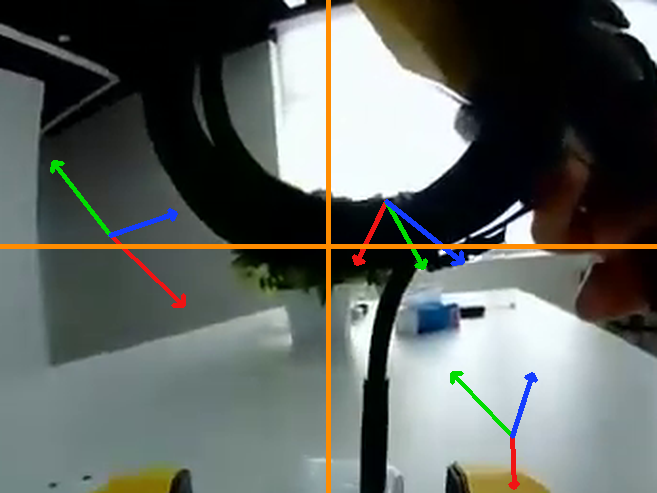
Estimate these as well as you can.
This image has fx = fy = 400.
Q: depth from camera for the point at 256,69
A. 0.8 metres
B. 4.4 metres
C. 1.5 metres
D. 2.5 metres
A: D.
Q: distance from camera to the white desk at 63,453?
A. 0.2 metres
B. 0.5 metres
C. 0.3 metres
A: C.
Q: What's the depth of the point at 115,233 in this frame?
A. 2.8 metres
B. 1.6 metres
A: A.
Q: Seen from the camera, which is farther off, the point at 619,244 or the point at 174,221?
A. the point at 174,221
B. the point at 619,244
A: A.
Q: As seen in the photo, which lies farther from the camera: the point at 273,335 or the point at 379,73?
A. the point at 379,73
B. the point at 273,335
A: A.
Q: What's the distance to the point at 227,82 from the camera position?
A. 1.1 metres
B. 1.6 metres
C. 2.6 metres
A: C.
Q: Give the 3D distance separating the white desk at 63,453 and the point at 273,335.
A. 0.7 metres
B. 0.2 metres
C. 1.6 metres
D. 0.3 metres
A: A.
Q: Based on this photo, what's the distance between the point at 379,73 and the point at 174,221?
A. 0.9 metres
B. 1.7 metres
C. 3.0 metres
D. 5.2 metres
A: B.
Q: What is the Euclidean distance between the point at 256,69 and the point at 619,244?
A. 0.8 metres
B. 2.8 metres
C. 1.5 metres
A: B.
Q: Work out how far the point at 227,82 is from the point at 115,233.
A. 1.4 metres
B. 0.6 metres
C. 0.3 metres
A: A.
